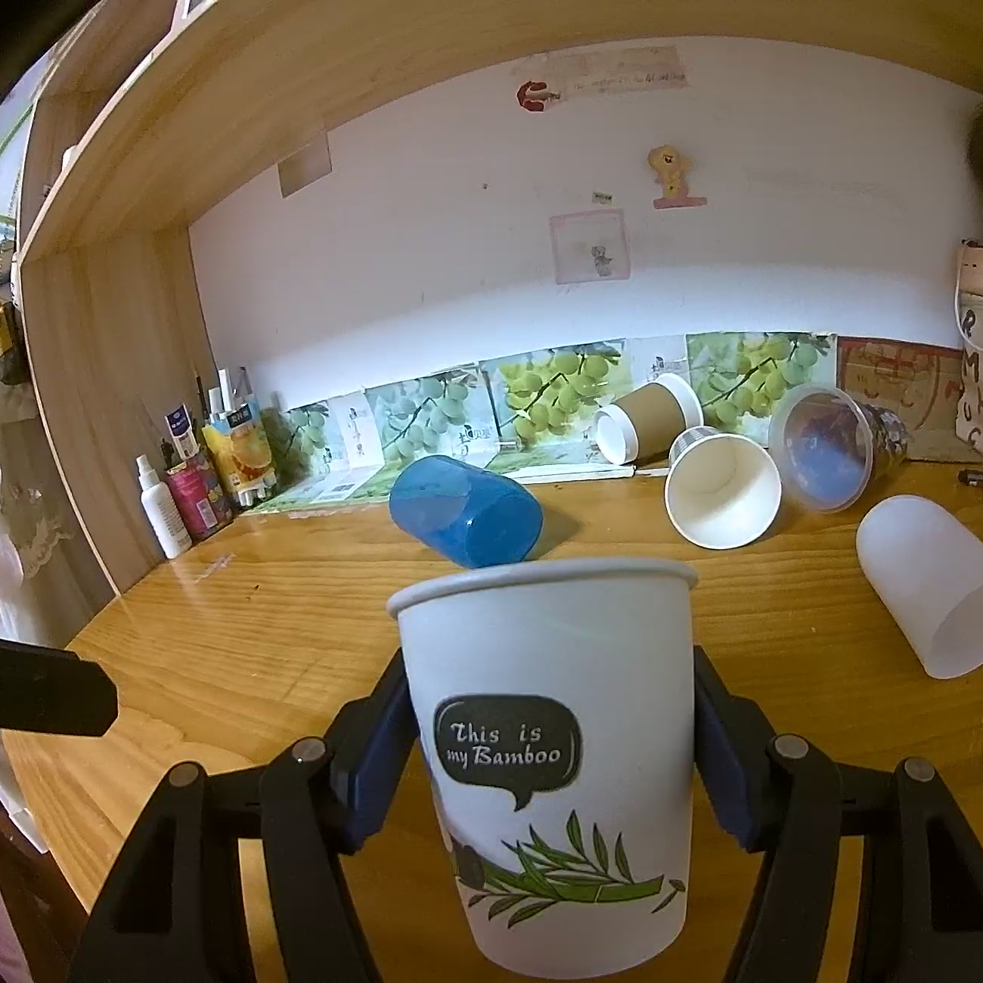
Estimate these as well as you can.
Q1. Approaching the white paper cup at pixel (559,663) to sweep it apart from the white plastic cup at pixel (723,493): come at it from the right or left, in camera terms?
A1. right

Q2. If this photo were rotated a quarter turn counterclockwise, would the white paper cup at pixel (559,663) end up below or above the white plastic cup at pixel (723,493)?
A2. below

